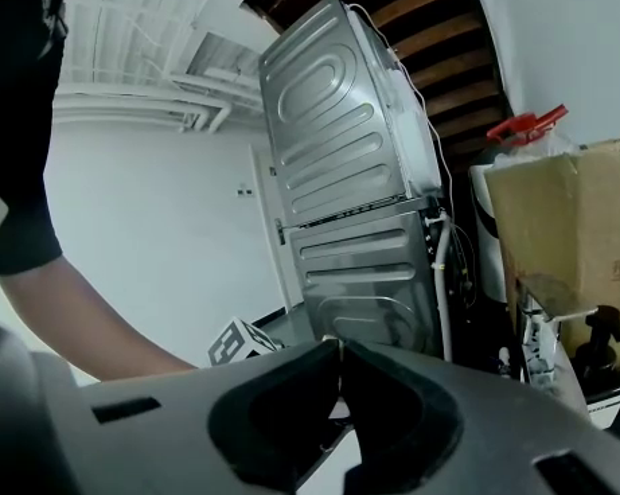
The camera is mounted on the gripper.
The actual distance between the spot at (295, 74) and the spot at (240, 164) is close to 181.1cm.
Depth comparison of the spot at (240, 164) and the spot at (478, 217): the farther is the spot at (240, 164).
From the viewpoint of this photo, the spot at (270, 285) is 233.8cm away.
From the viewpoint of this photo, the spot at (295, 74) is 61.0cm away.
Looking at the spot at (324, 74) and the spot at (260, 299), the one further back is the spot at (260, 299).
